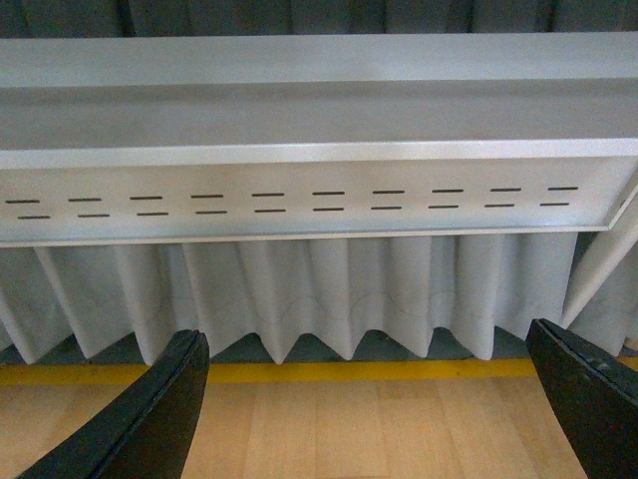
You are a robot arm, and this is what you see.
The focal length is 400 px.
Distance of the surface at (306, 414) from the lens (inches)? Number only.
29.2
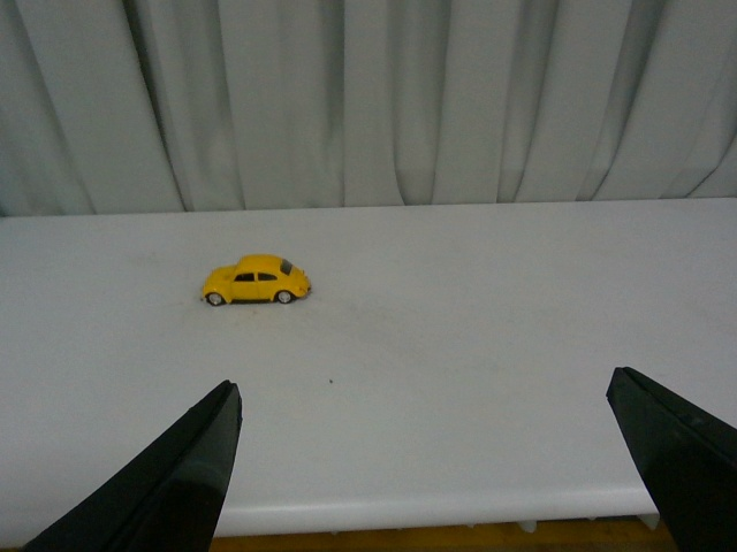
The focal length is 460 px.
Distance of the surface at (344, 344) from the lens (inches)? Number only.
19.0
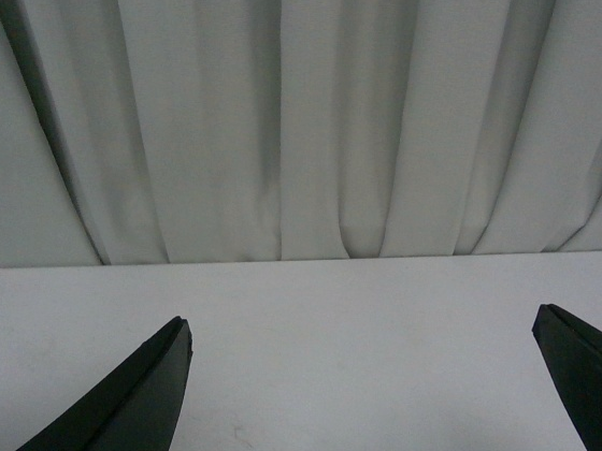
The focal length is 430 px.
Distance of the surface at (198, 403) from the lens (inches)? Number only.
14.7
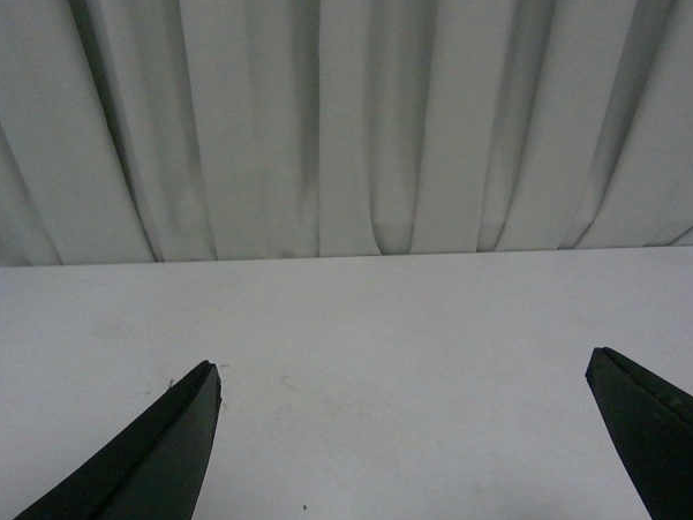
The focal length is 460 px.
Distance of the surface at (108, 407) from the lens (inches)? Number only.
16.3
